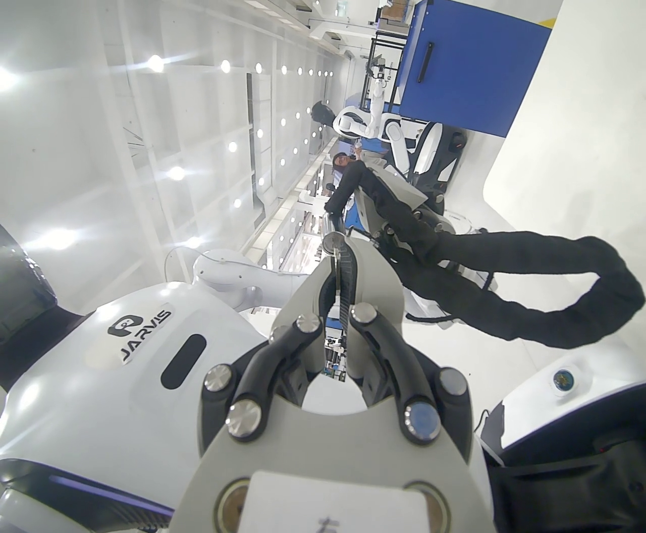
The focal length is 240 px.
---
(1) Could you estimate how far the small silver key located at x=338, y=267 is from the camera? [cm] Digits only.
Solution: 12
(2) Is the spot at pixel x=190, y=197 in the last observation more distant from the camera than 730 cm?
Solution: No.
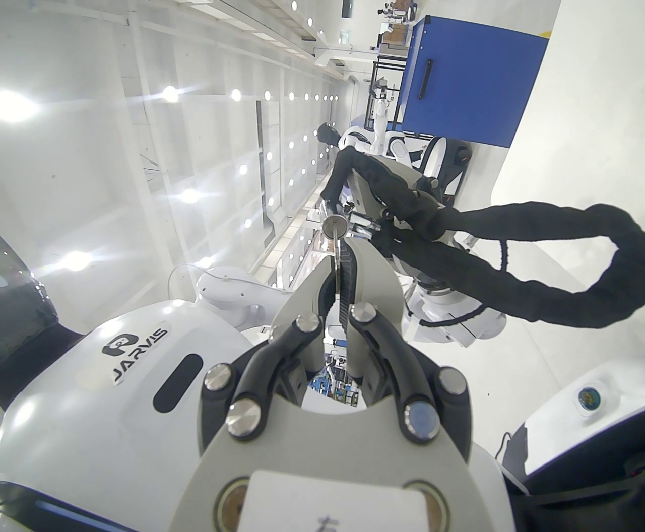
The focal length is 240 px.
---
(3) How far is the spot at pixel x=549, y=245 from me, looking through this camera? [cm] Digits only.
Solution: 38
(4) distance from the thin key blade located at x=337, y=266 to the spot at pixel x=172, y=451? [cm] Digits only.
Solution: 26
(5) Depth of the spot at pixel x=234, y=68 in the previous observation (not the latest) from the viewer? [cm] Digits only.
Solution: 413
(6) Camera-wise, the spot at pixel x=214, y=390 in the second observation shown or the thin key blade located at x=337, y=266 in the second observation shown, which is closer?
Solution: spot at pixel x=214, y=390 in the second observation shown
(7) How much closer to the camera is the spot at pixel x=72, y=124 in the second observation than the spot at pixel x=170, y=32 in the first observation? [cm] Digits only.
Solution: 69
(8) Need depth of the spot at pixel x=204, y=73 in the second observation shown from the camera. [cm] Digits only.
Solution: 358
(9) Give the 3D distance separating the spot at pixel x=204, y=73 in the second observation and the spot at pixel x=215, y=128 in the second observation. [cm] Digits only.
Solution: 79
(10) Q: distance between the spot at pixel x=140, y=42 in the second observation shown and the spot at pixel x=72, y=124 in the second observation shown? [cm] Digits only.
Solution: 135
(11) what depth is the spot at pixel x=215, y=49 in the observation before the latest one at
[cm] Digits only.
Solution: 368
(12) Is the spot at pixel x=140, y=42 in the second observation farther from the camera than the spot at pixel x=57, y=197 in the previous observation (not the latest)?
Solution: Yes.
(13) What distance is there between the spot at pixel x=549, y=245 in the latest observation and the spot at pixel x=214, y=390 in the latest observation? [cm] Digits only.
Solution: 51
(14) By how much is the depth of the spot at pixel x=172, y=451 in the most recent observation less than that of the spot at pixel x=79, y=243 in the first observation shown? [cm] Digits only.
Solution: 234
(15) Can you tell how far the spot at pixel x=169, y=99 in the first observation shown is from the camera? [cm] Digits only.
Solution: 320
